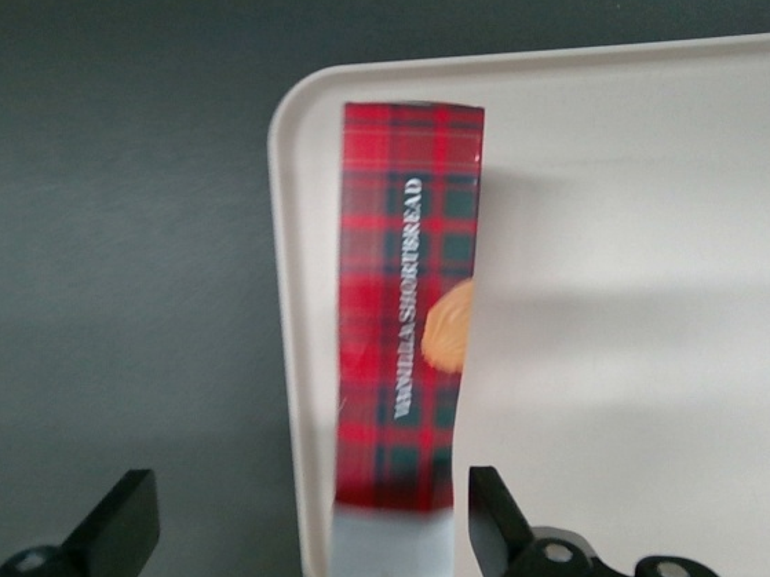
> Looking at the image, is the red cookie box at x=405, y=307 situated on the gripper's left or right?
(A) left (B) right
(B) right
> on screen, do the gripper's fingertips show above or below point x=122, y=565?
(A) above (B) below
(A) above
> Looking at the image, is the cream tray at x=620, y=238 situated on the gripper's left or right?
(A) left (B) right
(B) right
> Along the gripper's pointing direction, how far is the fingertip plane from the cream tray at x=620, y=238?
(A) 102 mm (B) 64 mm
(A) 102 mm
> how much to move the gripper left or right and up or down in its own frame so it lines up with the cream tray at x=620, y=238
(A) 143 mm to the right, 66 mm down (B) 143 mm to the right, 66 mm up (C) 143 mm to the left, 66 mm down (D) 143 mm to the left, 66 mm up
(B) 143 mm to the right, 66 mm up
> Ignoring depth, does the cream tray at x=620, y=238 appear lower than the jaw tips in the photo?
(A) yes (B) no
(B) no
